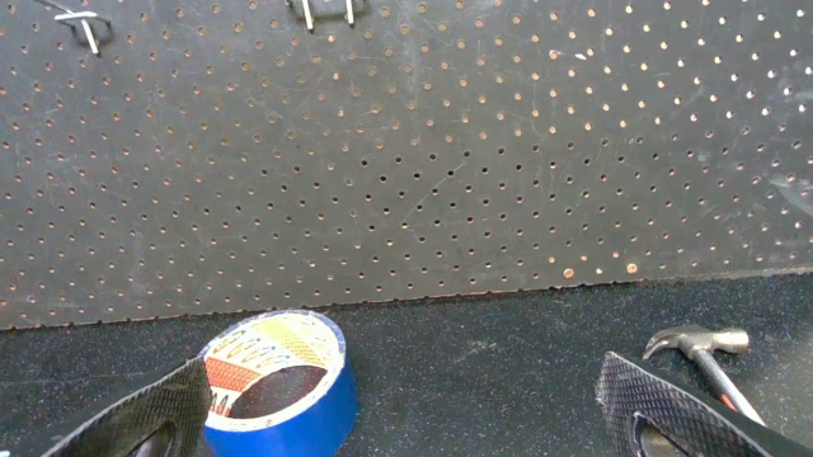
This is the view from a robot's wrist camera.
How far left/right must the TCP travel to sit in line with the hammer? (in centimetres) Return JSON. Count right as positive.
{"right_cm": 18.7}
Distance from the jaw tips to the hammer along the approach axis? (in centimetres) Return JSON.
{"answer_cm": 13.6}
